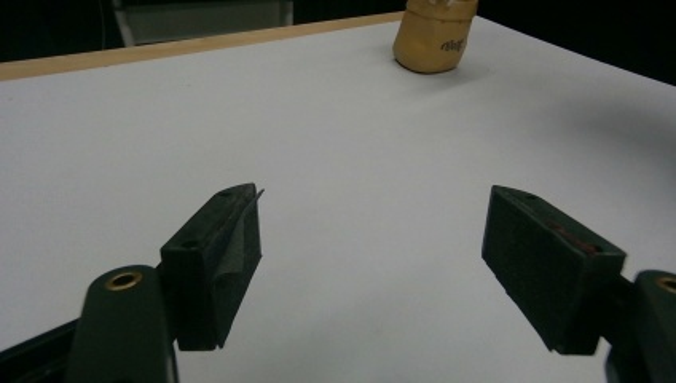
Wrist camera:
If you measured straight from the distant cup seen at (434, 40) to the surface at (461, 300) with a ruler, what would you get (m)? A rough figure will do. -> about 0.30 metres
Need depth of the surface at (239, 21) from the camera. Answer in m. A rough figure will do. -> about 1.66 metres
How far off is the distant cup seen at (434, 40) from whoever took this picture (m)? A rough figure will do. -> about 0.38 metres
Depth estimate for the surface at (349, 300), please. Answer in m. A rough figure will do. -> about 0.18 metres
The surface at (453, 190) closer than 0.5 metres to the lens? -> yes
Quick one: how much further out is the surface at (244, 39) than the surface at (461, 300) (m)? A rough figure will do. -> about 0.30 metres
How much is the distance from the surface at (244, 39) to the surface at (349, 300) (m)? A rough figure will do. -> about 0.43 metres
